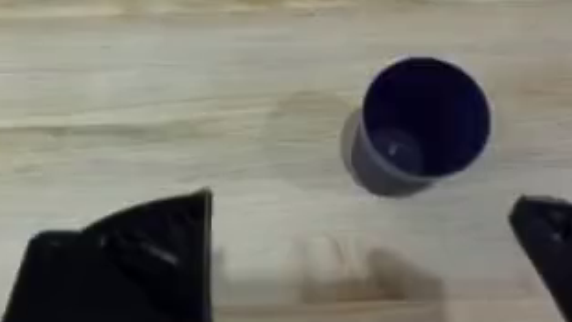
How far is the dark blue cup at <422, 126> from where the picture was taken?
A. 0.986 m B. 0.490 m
B. 0.490 m
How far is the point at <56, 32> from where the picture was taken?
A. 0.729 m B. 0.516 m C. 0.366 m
B. 0.516 m
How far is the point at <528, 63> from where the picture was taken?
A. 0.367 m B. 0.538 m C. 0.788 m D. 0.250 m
B. 0.538 m
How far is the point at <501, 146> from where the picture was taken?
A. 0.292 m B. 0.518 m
B. 0.518 m
